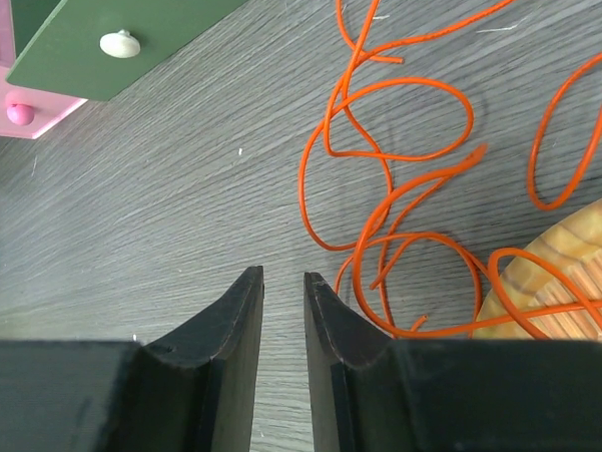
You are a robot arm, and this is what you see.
Input: Which direction, left or right, would the round pink knob at pixel [19, 113] need to go to end up on the other side of the white knob at pixel [119, 45] as seen by the camera?
Output: Right.
Input: If I tell someone standing where the camera is to look left of the round pink knob at pixel [19, 113] to find the white knob at pixel [119, 45], is that correct advice?
Output: No.
